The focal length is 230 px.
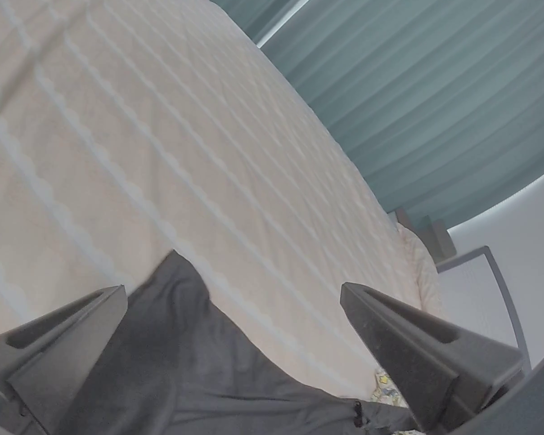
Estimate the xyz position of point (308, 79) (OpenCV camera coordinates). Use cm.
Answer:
(23.7, -77.9, 120.4)

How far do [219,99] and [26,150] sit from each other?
1.222ft

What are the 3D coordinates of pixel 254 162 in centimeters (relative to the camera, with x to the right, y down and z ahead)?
(-3.3, -10.3, 43.0)

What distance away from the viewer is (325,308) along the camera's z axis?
0.42 metres

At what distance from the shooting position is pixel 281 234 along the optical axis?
0.40 metres

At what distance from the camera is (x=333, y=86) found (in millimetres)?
1198

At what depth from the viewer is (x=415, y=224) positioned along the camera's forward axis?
168.4cm

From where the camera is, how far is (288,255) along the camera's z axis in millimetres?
397

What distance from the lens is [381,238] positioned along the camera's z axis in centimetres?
91.3

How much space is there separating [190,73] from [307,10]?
1048mm

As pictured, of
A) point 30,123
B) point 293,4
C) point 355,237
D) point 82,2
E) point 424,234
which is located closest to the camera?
point 30,123

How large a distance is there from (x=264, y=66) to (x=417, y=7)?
934mm

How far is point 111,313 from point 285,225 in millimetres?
355

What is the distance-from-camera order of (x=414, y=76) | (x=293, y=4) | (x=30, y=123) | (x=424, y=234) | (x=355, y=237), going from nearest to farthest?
(x=30, y=123) → (x=355, y=237) → (x=293, y=4) → (x=414, y=76) → (x=424, y=234)

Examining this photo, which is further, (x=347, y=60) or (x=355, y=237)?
(x=347, y=60)

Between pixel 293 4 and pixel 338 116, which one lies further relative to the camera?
pixel 338 116

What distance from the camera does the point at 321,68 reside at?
1145 mm

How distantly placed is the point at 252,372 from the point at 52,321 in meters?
0.25

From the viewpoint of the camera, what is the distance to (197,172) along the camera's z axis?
30.7 cm

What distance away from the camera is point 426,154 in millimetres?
1318

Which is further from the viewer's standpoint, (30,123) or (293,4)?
(293,4)

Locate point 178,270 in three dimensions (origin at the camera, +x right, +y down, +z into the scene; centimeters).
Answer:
(-9.2, 5.6, 22.4)

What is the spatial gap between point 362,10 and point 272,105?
2.988ft
